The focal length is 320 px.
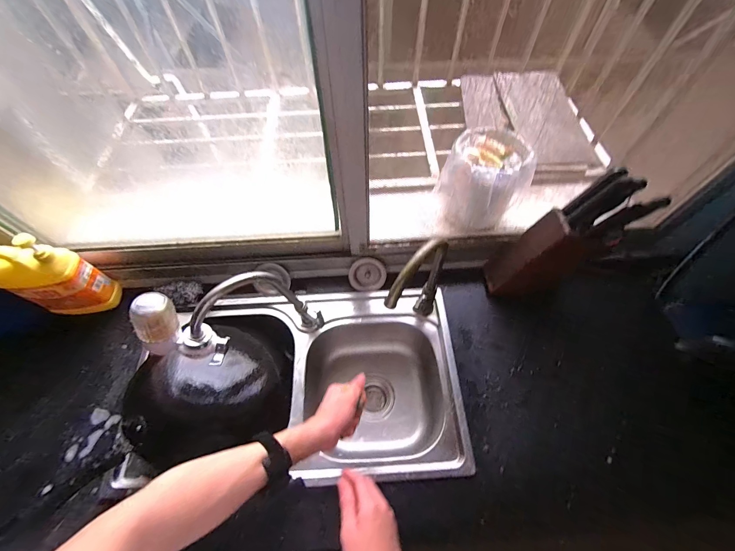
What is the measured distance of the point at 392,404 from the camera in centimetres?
78.1

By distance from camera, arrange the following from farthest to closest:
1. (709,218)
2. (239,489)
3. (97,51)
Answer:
(97,51) > (709,218) > (239,489)

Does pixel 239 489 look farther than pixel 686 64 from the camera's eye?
No

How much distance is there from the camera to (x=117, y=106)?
106.5 centimetres

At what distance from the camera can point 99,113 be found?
989 mm

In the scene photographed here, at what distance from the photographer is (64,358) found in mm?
771

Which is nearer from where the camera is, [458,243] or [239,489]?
[239,489]

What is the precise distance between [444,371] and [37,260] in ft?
2.618

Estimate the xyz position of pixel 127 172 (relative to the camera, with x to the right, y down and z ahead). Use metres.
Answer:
(-0.739, -0.317, 0.976)

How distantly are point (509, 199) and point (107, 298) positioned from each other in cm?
93.1

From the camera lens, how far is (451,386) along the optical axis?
645 millimetres

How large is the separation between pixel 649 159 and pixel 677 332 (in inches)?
16.00

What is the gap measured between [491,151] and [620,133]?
436mm

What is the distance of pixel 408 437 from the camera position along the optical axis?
738 millimetres

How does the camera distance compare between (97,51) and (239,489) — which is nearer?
(239,489)

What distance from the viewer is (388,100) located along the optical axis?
3.661 feet

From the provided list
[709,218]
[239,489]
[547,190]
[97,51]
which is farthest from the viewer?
[97,51]

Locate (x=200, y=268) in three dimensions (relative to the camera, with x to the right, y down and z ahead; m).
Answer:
(-0.378, -0.015, 0.716)

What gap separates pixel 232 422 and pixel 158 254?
392mm

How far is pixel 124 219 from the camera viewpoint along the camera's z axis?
40.40 inches

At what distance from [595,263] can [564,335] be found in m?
0.158

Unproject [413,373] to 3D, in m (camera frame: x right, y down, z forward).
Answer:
(0.115, 0.245, 0.788)

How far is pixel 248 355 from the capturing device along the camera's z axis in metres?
0.667
